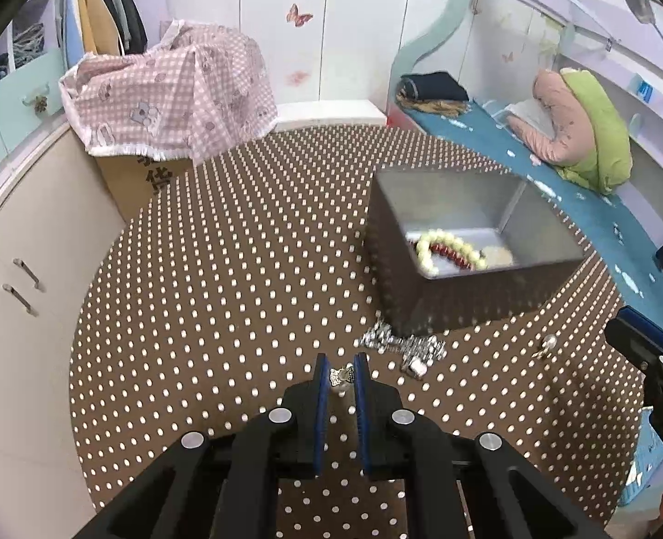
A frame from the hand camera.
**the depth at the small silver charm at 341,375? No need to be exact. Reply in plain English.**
The small silver charm at 341,375 appears at a camera distance of 17cm.

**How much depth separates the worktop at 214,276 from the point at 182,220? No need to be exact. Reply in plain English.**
Seen from the camera, the point at 182,220 lies further off than the worktop at 214,276 by about 4cm.

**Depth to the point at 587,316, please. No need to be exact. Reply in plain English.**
Along the camera's viewing axis, the point at 587,316 is 19cm out.

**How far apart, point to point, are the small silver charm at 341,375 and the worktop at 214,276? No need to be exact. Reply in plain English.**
The Euclidean distance from the small silver charm at 341,375 to the worktop at 214,276 measures 12cm.

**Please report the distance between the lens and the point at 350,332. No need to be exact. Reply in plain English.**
From the lens, the point at 350,332 is about 18cm away.

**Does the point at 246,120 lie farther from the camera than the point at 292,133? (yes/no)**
Yes

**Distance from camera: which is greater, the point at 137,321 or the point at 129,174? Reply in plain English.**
From the camera's viewpoint, the farther of the point at 137,321 and the point at 129,174 is the point at 129,174.

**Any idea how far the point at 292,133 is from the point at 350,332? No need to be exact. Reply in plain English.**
Between the point at 292,133 and the point at 350,332, the distance is 30cm.

